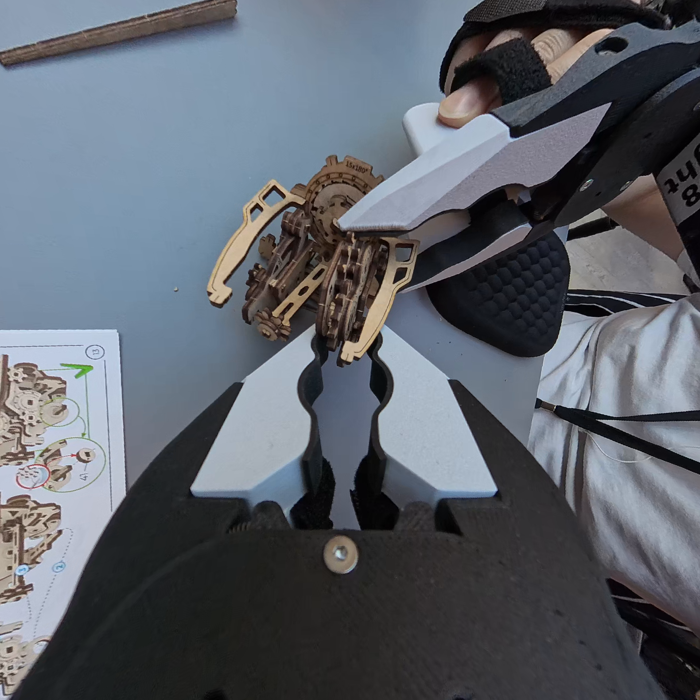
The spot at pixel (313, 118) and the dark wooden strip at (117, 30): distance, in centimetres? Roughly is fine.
~9 cm
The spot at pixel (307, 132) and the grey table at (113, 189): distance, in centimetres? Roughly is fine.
~11 cm
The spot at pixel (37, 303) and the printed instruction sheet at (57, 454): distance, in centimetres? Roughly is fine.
~6 cm
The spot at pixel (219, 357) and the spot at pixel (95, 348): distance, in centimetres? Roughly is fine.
~5 cm
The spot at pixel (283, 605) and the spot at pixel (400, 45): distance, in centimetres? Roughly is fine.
~30 cm
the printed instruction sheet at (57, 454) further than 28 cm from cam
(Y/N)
N
